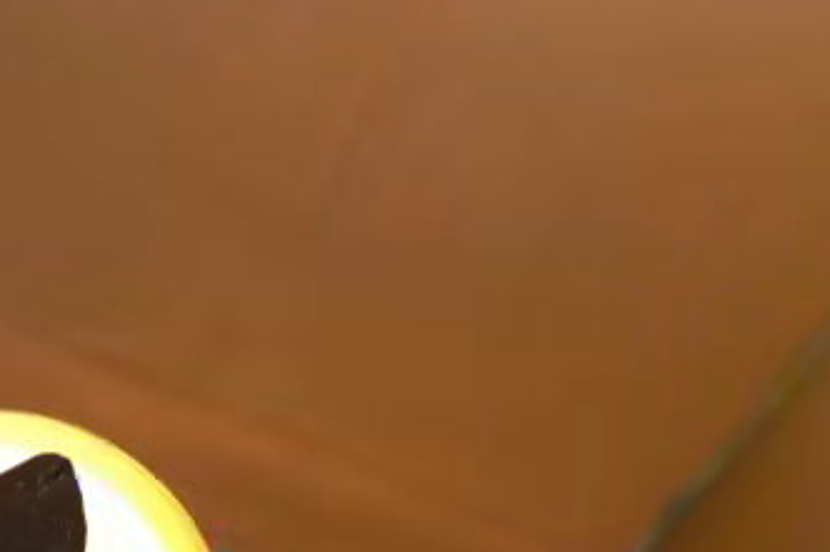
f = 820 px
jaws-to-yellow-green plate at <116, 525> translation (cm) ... left by 20.2, down by 28.5, forward by 25.7
